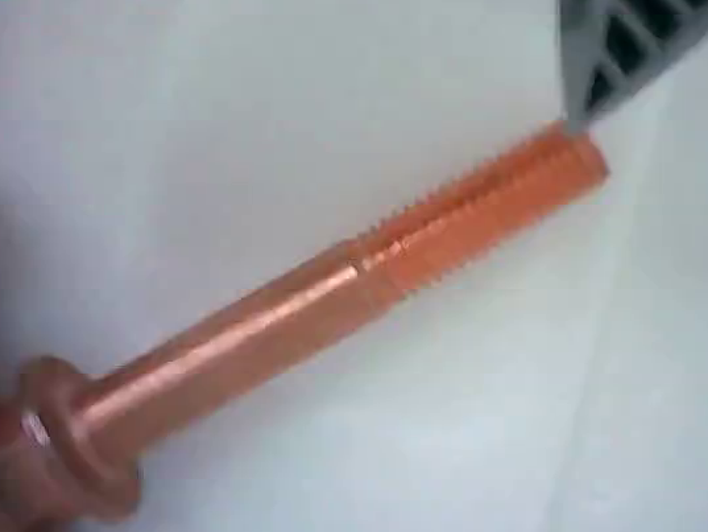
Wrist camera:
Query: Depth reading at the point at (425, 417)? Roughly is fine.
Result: 6 inches.
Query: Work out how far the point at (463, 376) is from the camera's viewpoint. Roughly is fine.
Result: 6 inches.
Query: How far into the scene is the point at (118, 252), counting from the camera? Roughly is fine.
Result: 6 inches.
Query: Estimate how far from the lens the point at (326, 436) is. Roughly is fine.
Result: 6 inches.
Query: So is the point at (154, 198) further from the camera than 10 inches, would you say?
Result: No.
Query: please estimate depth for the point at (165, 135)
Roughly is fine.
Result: 6 inches.
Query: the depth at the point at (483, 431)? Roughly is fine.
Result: 6 inches.
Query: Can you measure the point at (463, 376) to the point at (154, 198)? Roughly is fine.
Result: 4 inches.
